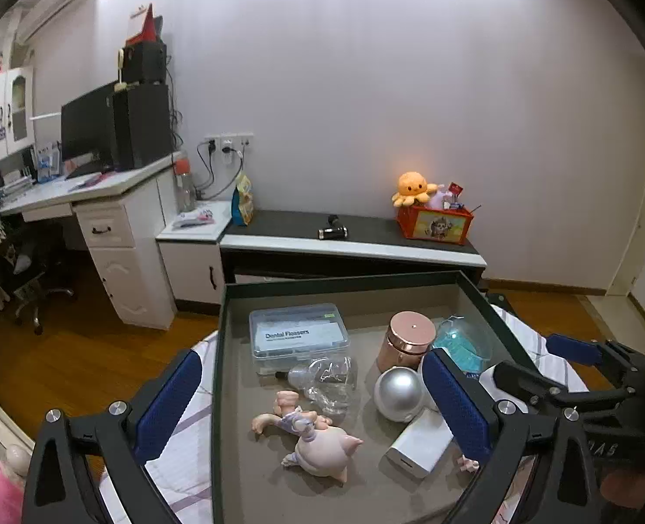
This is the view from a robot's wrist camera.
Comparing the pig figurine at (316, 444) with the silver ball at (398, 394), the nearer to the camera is the pig figurine.
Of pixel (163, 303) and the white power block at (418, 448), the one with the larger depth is pixel (163, 303).
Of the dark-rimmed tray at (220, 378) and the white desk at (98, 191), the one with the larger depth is the white desk.
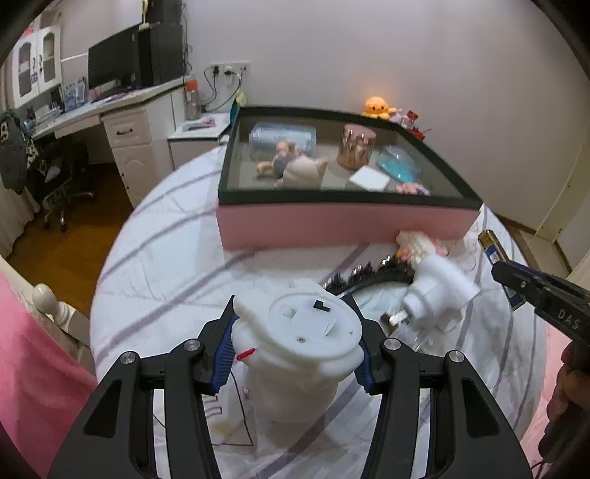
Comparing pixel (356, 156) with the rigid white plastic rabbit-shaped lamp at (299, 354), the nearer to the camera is the rigid white plastic rabbit-shaped lamp at (299, 354).
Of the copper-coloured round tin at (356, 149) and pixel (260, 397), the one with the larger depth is the copper-coloured round tin at (356, 149).
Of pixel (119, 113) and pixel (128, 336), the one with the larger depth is pixel (119, 113).
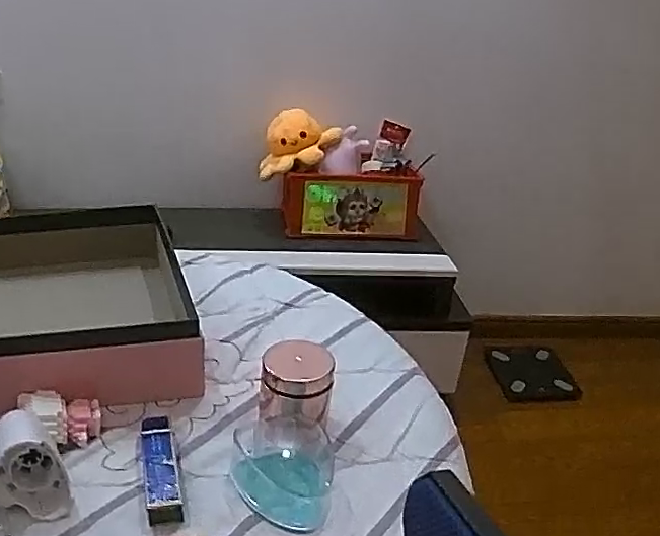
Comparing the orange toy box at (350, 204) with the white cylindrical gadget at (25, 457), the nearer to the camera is the white cylindrical gadget.
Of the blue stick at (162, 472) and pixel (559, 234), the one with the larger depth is pixel (559, 234).
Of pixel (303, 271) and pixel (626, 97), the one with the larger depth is pixel (626, 97).
